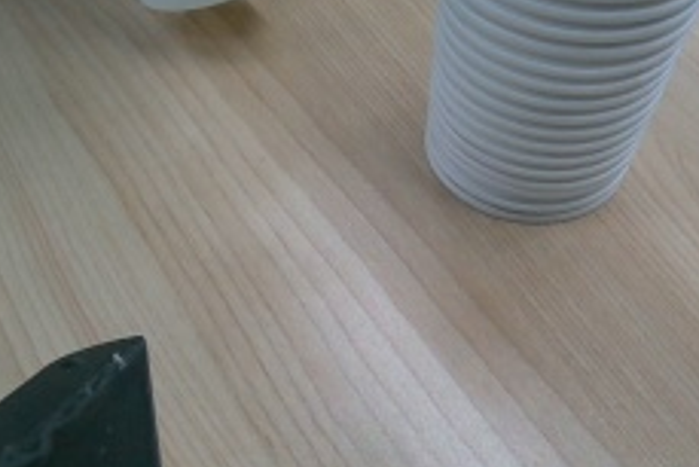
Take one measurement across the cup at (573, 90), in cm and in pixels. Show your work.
Real size ≈ 6.8 cm
Edges: (431, 90), (663, 90)
Size in pixels = 663 - 431 = 232 px
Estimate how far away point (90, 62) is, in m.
0.258
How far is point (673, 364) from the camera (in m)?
0.196
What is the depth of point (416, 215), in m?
0.223
